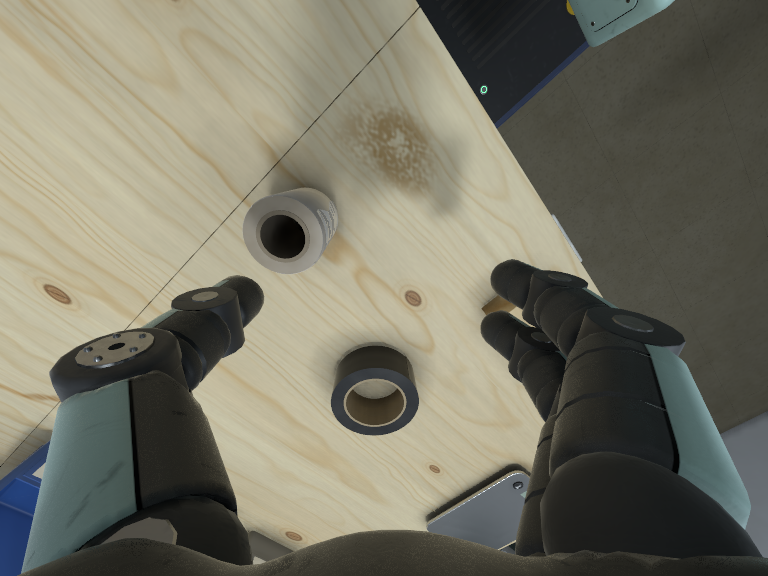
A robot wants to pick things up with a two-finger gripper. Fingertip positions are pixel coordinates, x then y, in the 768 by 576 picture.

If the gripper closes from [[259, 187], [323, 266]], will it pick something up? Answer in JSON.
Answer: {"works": true}

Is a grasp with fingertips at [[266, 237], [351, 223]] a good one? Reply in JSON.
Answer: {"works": false, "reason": "finger_hits_object"}

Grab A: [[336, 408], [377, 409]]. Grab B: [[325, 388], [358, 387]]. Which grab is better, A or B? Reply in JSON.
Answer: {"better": "B", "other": "finger_hits_object"}

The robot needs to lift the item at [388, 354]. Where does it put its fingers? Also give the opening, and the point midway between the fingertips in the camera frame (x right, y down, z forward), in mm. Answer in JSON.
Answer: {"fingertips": [[391, 391], [420, 393]], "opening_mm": 41, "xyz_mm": [31, 149, 401]}

